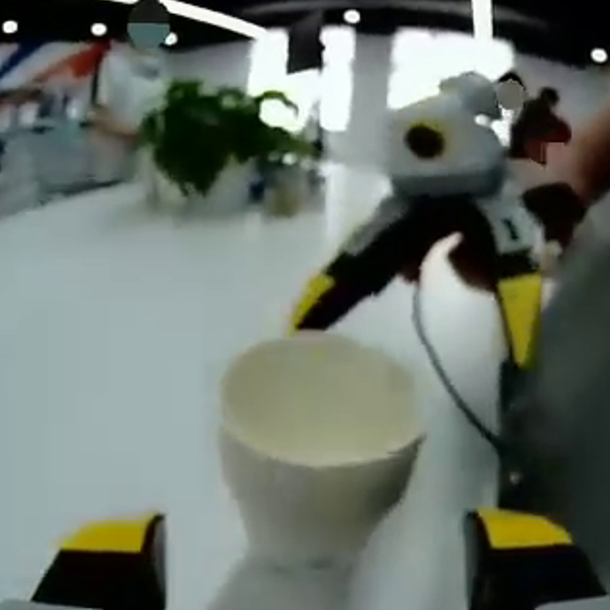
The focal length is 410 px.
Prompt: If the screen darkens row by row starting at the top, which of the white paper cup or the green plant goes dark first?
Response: the green plant

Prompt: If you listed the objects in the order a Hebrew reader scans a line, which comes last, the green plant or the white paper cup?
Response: the green plant

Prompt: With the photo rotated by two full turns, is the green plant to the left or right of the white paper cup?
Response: left

